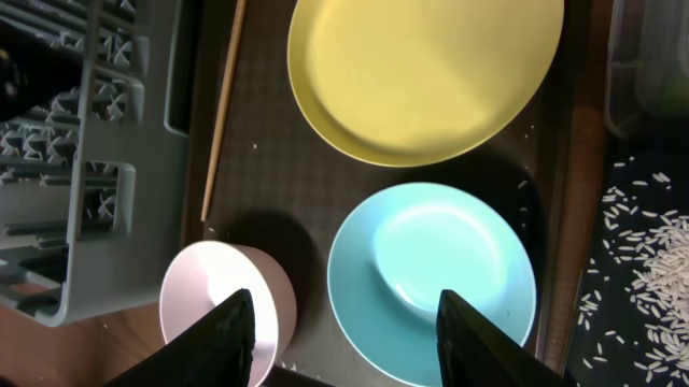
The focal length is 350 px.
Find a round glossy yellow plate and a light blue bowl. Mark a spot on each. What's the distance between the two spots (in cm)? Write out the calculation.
Round glossy yellow plate: pixel (417, 71), depth ≈ 24.9 cm
Light blue bowl: pixel (424, 242), depth ≈ 24.3 cm
Gap across the image ≈ 12.1 cm
Depth gap = 24.9 - 24.3 = 0.6 cm
Straight-line distance = √(gap across the image² + depth gap²) = √(12.1² + 0.6²) = 12.1 cm
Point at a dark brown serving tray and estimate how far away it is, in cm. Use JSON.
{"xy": [293, 186], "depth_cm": 29.1}
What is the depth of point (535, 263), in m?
0.218
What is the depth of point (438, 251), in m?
0.240
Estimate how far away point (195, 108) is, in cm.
32.8
